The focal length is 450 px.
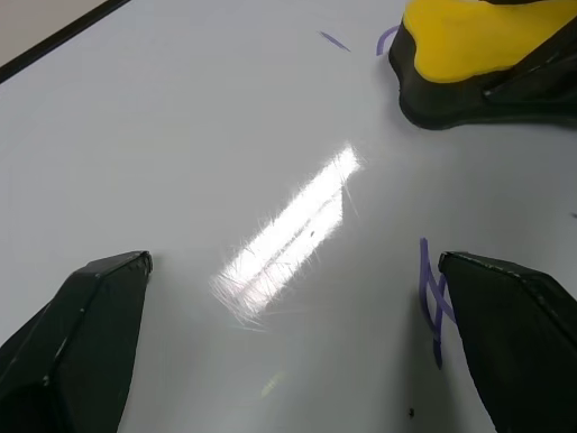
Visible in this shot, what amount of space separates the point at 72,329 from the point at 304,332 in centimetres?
5.6

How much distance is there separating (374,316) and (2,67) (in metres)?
0.133

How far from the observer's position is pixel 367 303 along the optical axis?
0.358 ft

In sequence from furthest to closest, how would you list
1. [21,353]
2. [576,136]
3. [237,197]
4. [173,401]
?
[576,136]
[237,197]
[173,401]
[21,353]

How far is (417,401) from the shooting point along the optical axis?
0.326 ft

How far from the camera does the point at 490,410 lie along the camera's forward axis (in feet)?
0.269

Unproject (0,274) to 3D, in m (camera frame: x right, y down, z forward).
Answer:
(-0.068, 0.014, 0.100)

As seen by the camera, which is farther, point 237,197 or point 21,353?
point 237,197

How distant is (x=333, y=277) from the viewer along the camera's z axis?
112 mm

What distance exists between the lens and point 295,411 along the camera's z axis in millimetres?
95

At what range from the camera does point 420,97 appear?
0.135 meters

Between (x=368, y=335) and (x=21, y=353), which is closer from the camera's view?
(x=21, y=353)

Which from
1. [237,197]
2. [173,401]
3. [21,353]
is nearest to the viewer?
[21,353]

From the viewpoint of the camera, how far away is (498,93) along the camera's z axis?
0.133 meters

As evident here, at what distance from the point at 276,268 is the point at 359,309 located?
2.3cm

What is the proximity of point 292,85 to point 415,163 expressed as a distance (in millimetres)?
46

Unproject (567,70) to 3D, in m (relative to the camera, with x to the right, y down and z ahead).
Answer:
(0.077, -0.040, 0.126)

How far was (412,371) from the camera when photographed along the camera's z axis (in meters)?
0.102

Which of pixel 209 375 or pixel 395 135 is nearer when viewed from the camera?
pixel 209 375

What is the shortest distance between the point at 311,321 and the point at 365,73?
8.9cm

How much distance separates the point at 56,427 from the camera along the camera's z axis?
5.9cm

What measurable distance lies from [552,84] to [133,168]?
0.122 m

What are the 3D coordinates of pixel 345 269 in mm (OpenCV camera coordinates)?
(14, 14, 113)
